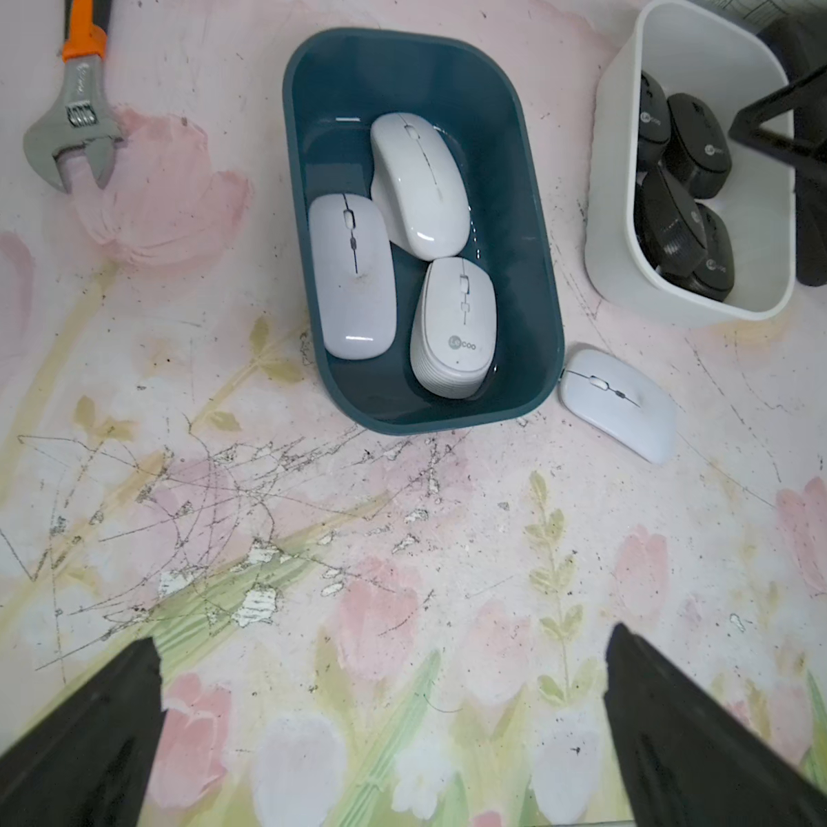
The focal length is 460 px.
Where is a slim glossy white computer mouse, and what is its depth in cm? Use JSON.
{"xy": [613, 397], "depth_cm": 36.0}
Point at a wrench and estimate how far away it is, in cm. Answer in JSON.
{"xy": [76, 125], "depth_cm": 29.3}
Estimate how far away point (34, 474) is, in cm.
27.3
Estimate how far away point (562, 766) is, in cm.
33.3
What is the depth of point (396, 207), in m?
0.33
